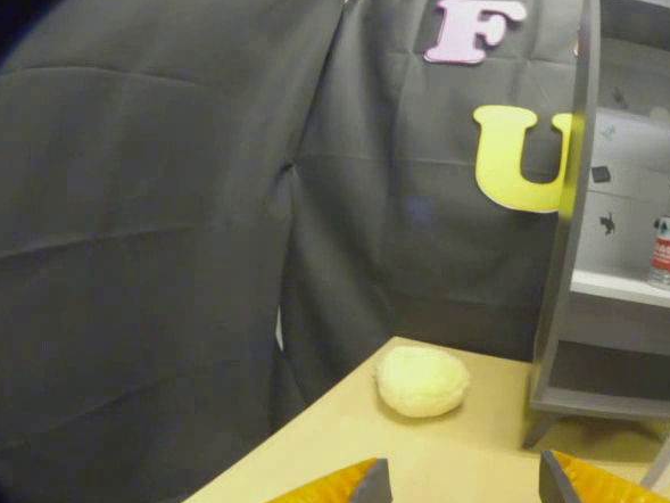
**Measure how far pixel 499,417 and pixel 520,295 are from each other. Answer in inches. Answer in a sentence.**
Pixel 499,417 and pixel 520,295 are 15.0 in apart.

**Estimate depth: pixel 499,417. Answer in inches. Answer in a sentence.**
Looking through the camera, pixel 499,417 is about 23.7 in away.

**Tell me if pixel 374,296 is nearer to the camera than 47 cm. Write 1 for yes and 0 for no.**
0

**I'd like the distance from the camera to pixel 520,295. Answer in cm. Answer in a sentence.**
In camera coordinates, pixel 520,295 has a depth of 83.6 cm.

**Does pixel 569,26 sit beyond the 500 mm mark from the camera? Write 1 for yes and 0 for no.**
1

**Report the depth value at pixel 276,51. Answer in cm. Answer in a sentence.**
Relative to the camera, pixel 276,51 sits at a depth of 93.5 cm.

